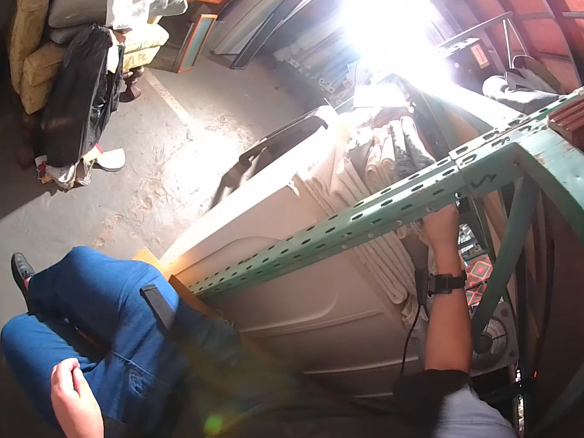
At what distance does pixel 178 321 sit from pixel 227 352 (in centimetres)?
10.5

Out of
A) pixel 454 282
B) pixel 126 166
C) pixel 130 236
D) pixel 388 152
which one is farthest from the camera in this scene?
pixel 126 166

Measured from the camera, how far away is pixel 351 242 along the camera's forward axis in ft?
1.370

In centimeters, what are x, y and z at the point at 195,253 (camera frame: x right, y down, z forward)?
(-24.7, 8.7, 63.0)

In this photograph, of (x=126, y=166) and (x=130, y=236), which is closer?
(x=130, y=236)

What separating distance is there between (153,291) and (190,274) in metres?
0.273

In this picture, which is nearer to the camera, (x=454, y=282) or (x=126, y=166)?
(x=454, y=282)

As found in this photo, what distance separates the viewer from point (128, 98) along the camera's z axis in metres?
1.442

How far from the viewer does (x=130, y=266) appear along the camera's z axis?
441mm

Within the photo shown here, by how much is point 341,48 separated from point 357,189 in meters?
4.054

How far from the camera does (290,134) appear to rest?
172.0 centimetres

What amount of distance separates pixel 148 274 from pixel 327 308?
0.405 metres

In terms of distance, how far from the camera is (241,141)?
221.2 centimetres

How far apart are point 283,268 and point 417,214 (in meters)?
0.254

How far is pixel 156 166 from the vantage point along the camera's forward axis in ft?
4.691

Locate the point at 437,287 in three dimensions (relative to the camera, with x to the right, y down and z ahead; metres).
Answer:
(0.269, 0.126, 0.420)

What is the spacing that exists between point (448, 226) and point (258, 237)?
0.380 metres

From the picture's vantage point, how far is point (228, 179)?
73.40 inches

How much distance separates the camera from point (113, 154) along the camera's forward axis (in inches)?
47.39

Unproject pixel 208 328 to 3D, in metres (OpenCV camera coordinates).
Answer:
(-0.154, 0.200, 0.434)

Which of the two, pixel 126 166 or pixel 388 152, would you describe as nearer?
pixel 388 152

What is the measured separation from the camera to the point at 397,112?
102.4 cm

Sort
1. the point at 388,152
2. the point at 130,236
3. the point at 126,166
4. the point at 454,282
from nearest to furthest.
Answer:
1. the point at 454,282
2. the point at 388,152
3. the point at 130,236
4. the point at 126,166
